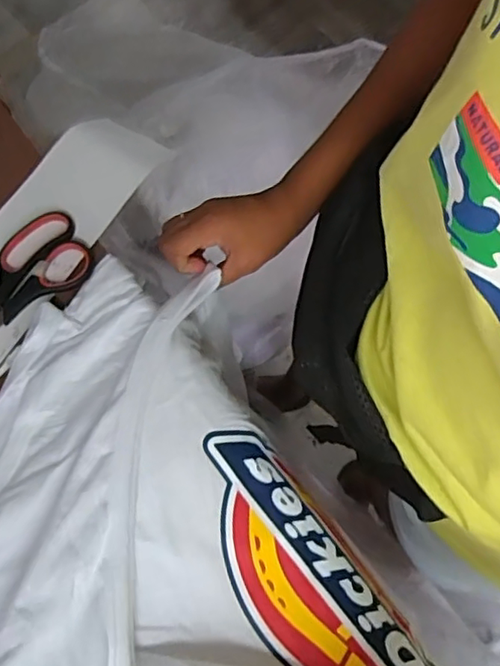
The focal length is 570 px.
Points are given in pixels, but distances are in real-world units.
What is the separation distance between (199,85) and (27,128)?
0.691m

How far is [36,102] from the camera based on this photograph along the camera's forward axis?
3.098 feet

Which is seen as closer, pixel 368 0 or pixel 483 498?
pixel 483 498

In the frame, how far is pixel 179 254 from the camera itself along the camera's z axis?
0.447 meters

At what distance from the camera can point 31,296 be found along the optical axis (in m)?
0.431

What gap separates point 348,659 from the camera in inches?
14.94

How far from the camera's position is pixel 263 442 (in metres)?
0.431

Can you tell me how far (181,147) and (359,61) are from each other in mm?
345

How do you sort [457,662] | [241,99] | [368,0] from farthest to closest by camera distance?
[368,0] → [241,99] → [457,662]

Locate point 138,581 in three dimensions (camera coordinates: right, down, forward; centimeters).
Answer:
(-7.3, 16.1, 36.9)

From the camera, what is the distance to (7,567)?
36.0 centimetres

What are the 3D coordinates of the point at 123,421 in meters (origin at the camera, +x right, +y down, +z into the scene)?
(-0.089, 0.062, 0.391)

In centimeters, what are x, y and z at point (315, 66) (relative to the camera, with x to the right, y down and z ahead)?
(10.9, -45.6, 96.8)

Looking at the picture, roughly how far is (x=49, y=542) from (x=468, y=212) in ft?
0.993

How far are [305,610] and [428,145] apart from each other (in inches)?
11.85

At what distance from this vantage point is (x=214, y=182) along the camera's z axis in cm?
86.9

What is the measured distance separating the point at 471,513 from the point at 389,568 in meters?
0.360

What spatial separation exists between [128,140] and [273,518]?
0.338m

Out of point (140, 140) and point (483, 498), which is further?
point (140, 140)

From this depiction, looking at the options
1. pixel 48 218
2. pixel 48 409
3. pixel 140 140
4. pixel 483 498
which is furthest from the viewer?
pixel 140 140

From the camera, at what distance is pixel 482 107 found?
0.207 metres

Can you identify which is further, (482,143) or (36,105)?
(36,105)

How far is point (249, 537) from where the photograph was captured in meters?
0.393
